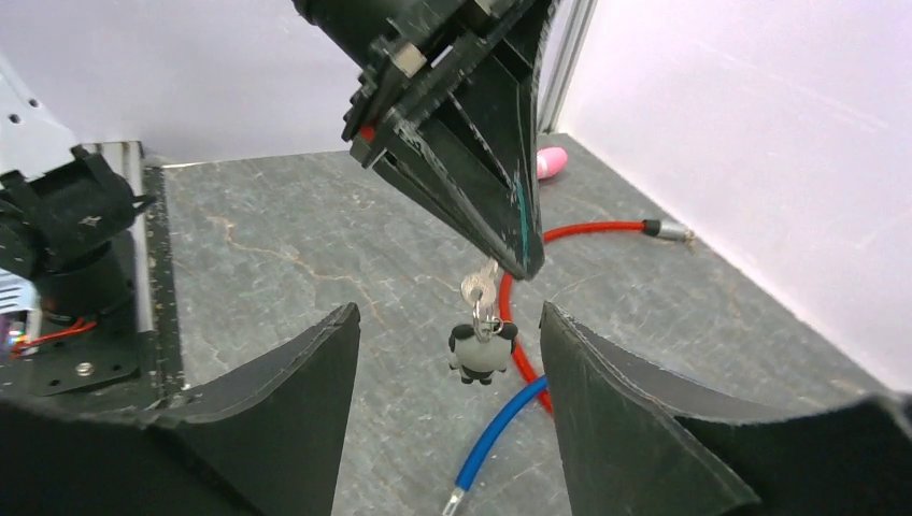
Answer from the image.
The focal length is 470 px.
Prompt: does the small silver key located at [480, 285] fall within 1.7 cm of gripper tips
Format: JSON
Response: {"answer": false}

